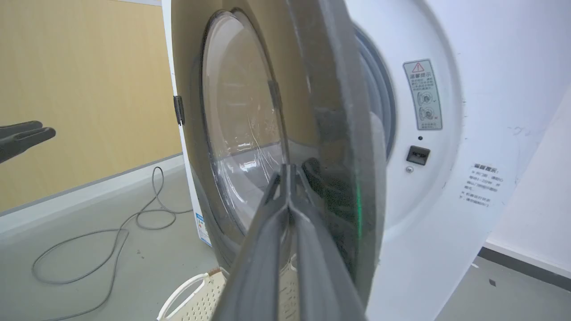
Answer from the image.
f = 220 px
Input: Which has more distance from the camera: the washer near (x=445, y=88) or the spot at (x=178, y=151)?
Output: the spot at (x=178, y=151)
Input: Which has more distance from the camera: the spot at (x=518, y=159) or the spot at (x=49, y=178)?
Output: the spot at (x=49, y=178)
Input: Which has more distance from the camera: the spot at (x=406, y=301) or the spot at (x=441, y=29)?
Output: the spot at (x=406, y=301)
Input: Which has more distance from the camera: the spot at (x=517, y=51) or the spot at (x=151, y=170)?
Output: the spot at (x=151, y=170)
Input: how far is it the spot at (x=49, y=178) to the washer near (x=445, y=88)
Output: 1202 mm
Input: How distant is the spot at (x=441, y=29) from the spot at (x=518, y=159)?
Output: 157 mm
